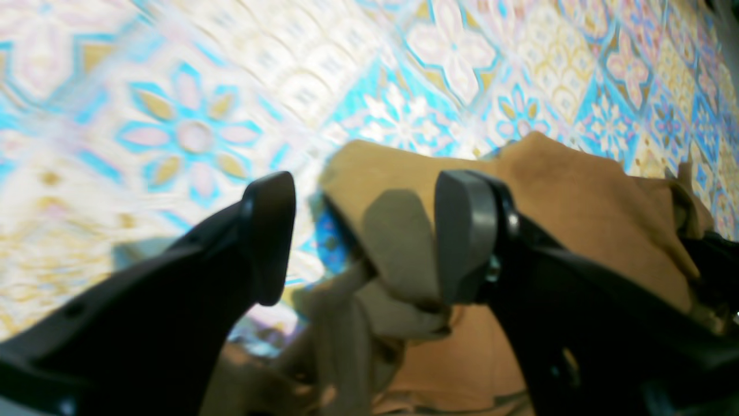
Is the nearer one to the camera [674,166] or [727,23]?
[674,166]

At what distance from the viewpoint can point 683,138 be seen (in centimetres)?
37.1

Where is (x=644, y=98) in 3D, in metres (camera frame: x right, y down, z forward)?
(0.301, -0.126, 0.346)

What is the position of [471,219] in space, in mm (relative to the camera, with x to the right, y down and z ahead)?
(25, 2, 80)

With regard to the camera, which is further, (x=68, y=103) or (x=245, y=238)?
(x=68, y=103)

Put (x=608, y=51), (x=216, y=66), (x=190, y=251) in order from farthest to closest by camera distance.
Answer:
(x=608, y=51) > (x=216, y=66) > (x=190, y=251)

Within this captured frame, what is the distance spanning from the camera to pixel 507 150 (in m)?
0.220

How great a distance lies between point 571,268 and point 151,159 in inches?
6.83

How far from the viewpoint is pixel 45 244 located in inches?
5.09

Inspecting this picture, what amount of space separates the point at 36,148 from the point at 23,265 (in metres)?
0.050

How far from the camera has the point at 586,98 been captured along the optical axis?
30.2 centimetres

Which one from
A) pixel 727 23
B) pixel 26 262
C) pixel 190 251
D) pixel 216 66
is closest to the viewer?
pixel 190 251

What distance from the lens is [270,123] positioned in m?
0.174

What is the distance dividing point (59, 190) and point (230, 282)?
11.9 centimetres

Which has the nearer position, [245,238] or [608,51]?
[245,238]

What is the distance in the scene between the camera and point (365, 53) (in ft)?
0.672

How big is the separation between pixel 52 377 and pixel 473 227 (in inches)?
3.18

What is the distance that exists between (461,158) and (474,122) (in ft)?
0.150

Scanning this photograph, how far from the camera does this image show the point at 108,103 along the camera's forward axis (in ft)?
0.475

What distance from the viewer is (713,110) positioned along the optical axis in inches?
16.40

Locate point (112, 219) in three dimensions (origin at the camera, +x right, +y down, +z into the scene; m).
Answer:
(-0.118, 0.003, 0.140)

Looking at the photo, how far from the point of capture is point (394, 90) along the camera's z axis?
0.210m

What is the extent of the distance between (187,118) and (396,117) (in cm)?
12.1
